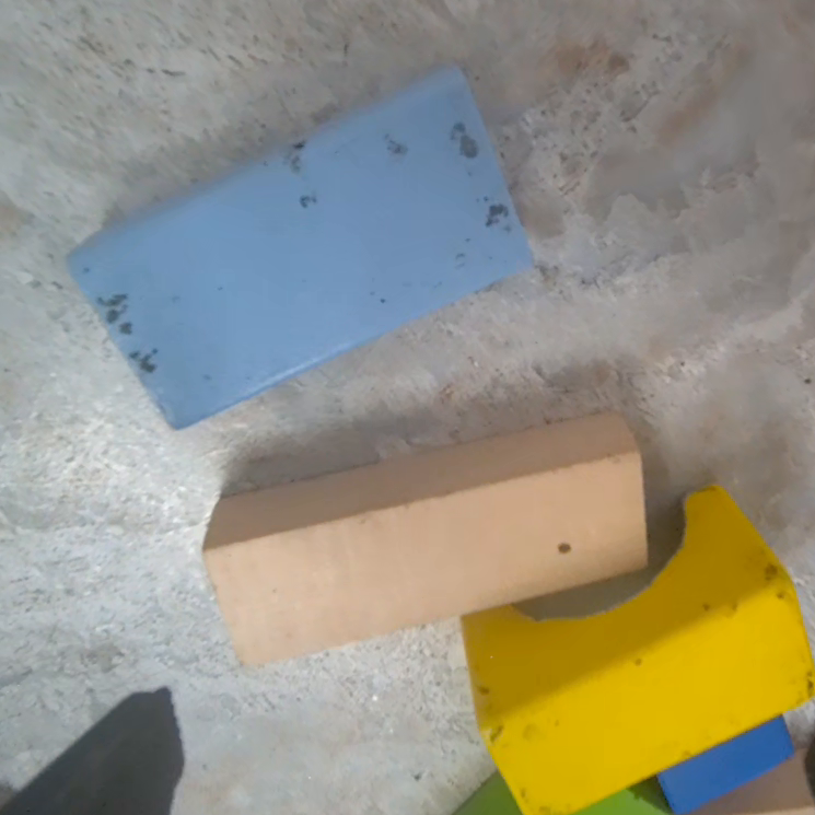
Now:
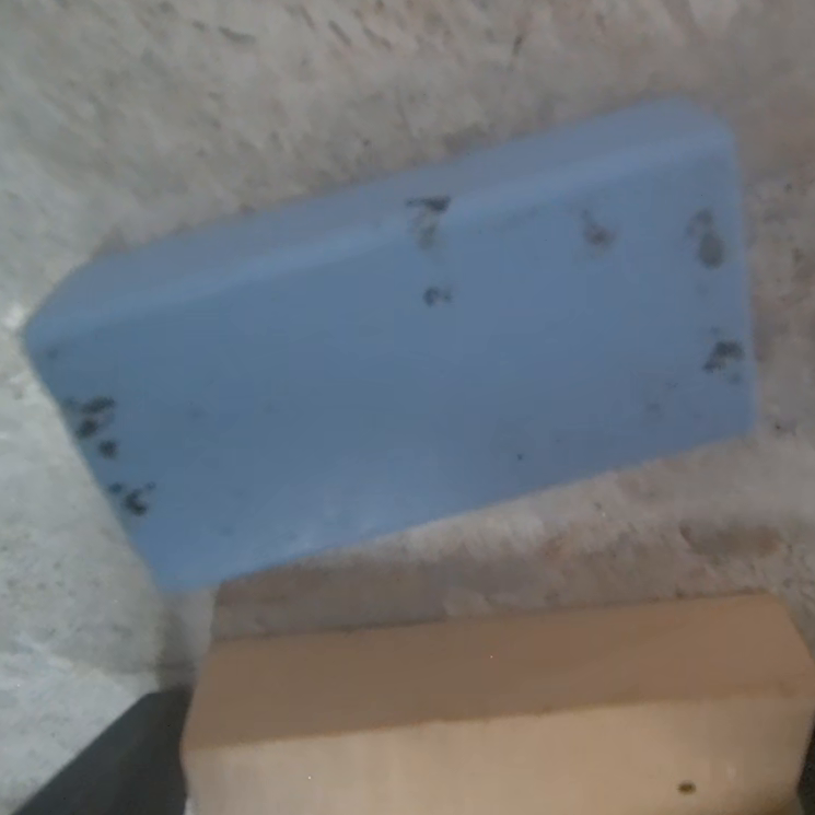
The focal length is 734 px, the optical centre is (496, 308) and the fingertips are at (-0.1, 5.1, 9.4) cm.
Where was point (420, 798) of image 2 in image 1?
[373, 575]
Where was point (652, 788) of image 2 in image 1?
[538, 550]
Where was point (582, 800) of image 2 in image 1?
[489, 566]
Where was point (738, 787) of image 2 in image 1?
[602, 544]
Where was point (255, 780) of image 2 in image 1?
[255, 570]
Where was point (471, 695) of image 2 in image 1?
[397, 495]
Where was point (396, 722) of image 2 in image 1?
[345, 515]
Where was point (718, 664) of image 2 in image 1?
[568, 449]
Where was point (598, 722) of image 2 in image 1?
[486, 496]
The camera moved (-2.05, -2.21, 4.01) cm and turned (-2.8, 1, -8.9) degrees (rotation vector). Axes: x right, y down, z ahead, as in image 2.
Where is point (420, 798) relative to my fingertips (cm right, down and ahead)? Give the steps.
Same point in image 1: (373, 575)
Lens distortion: small
With the camera's turn undone = (373, 575) rotated by (2.8, -1, 8.9) degrees = (325, 513)
Shift in y = 513 - 798 = -285 px
Pixels from centre = 513 - 308 = 205 px
Depth = (focal length · move down - pixels from centre · move ahead) / shift = (734 · (-2.21) - 205 · 4.01) / (-285) = (-1622.14 - 822.05) / (-285) = -2444.19 / (-285) = 8.6 cm
Right of the camera ≈ -0.9 cm
Down from the camera ≈ 5.3 cm
From the fingertips = (right, down, depth) - fingertips = (-0.9, 5.3, 8.6) - (-0.1, 5.1, 9.4) = (-0.8, 0.2, -0.8) cm
Between the fingers? yes
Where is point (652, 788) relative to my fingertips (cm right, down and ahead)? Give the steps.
Same point in image 1: (538, 550)
Lens distortion: small
With the camera's turn undone = (538, 550) rotated by (2.8, -1, 8.9) degrees = (490, 513)
Shift in y = 513 - 788 = -275 px
Pixels from centre = 513 - 308 = 205 px
Depth = (focal length · move down - pixels from centre · move ahead) / shift = (734 · (-2.21) - 205 · 4.01) / (-275) = (-1622.14 - 822.05) / (-275) = -2444.19 / (-275) = 8.9 cm
Right of the camera ≈ 1.9 cm
Down from the camera ≈ 5.4 cm
From the fingertips = (right, down, depth) - fingertips = (1.9, 5.4, 8.9) - (-0.1, 5.1, 9.4) = (2.0, 0.3, -0.5) cm
Between the fingers? yes
